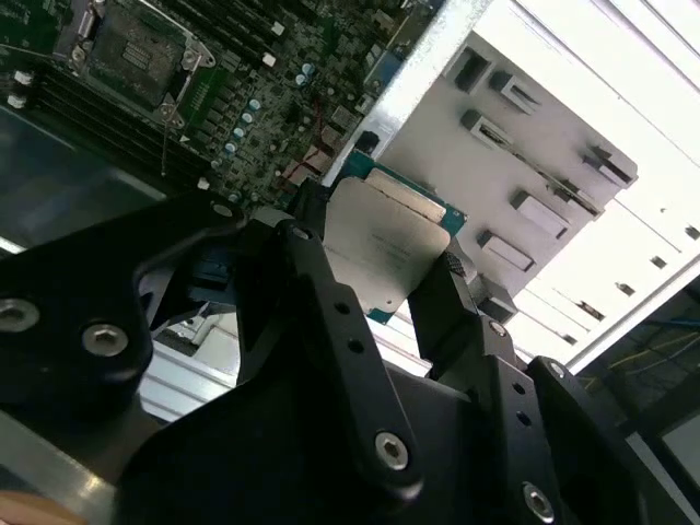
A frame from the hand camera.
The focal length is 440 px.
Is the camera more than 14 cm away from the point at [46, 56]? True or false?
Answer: true
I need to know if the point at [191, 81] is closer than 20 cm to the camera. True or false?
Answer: false
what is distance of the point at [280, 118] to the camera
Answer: 35.0 cm
